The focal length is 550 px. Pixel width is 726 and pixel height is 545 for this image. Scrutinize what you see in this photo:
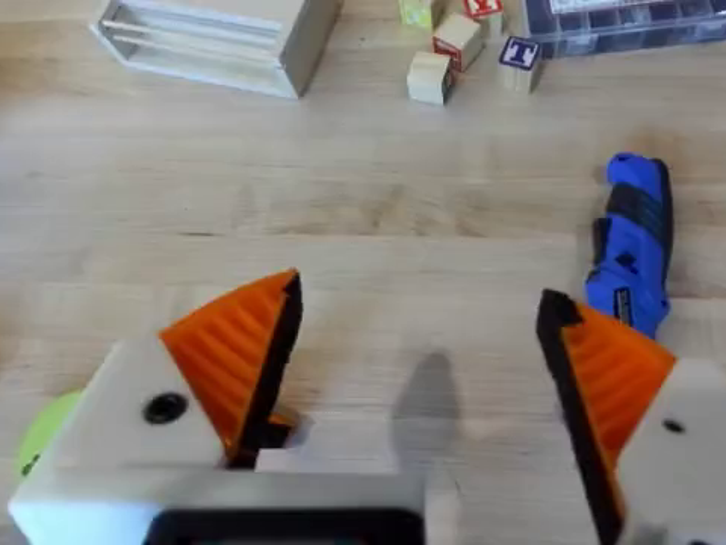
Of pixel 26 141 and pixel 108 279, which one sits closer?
pixel 108 279

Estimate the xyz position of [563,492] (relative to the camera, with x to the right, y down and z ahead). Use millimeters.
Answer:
(133, 147, 359)

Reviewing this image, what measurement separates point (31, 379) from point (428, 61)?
1.328 ft

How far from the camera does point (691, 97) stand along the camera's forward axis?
1.396ft

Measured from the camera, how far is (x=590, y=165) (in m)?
0.425

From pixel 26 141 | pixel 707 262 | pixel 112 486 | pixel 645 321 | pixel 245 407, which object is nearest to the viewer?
pixel 112 486

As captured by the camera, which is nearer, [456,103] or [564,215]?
[564,215]

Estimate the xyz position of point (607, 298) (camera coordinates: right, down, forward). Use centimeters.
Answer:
(16.2, 1.8, 35.4)

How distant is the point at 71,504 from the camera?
13.6cm

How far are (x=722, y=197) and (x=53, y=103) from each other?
592 millimetres

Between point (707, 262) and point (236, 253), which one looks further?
point (236, 253)

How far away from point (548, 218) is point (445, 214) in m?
0.080

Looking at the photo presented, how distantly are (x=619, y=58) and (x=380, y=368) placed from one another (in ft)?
1.072

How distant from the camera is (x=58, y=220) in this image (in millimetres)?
505

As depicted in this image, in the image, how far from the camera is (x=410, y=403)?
397 mm

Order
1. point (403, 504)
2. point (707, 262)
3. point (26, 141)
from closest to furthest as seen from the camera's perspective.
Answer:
point (403, 504) < point (707, 262) < point (26, 141)

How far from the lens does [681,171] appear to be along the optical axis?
409 millimetres

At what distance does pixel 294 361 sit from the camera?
424mm

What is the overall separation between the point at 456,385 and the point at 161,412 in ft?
0.880

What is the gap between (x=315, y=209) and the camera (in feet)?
1.510

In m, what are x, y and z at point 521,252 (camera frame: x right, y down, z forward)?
(0.121, -0.016, 0.415)

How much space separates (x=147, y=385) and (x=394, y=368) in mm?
256

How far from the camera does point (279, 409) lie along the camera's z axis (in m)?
0.415
